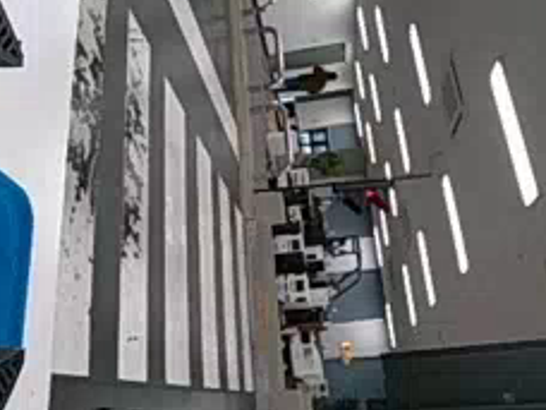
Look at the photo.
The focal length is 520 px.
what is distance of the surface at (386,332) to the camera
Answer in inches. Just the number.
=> 369.7
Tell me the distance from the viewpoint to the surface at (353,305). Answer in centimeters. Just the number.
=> 933.9
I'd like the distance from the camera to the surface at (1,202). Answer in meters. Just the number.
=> 0.359
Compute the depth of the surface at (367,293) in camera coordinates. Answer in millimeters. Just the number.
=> 9449
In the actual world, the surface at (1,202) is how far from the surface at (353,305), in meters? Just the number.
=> 9.284
